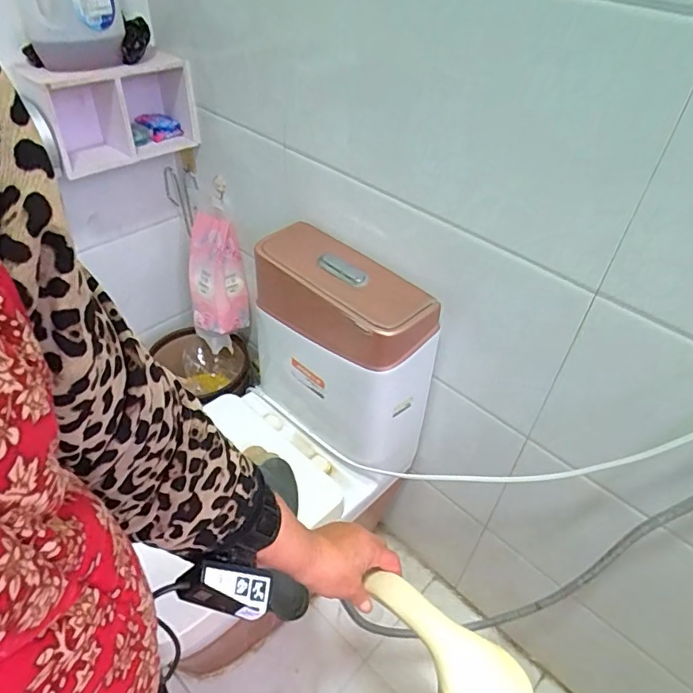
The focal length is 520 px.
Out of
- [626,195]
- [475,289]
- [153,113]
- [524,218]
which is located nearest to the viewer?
[626,195]

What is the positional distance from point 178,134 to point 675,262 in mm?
1011

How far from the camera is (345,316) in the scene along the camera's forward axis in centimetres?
81.9

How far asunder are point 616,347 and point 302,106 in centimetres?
71.1

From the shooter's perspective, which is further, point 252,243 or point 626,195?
point 252,243

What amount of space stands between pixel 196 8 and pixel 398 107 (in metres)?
0.469

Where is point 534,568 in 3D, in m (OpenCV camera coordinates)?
(0.366, 0.433, 1.010)

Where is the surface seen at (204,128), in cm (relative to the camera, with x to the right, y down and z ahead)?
(-30.8, -47.3, 112.5)

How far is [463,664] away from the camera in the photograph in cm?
44.7

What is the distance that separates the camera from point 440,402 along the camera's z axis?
995mm

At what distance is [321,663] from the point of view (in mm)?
1144

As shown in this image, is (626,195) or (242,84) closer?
(626,195)

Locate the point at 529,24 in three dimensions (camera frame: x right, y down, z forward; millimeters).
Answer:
(208, -365, 588)

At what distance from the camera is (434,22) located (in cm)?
72.2

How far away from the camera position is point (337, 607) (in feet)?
3.993

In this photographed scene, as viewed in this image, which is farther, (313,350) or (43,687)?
(313,350)

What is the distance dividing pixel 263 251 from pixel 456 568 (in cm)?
82.1

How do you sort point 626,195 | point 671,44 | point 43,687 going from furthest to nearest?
point 626,195 > point 671,44 > point 43,687

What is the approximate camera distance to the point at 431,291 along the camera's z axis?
0.882 meters

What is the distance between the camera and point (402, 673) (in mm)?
1134

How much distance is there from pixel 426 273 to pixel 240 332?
2.226ft

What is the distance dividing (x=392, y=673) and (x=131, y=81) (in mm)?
1397

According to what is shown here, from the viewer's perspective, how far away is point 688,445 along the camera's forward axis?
26.39 inches
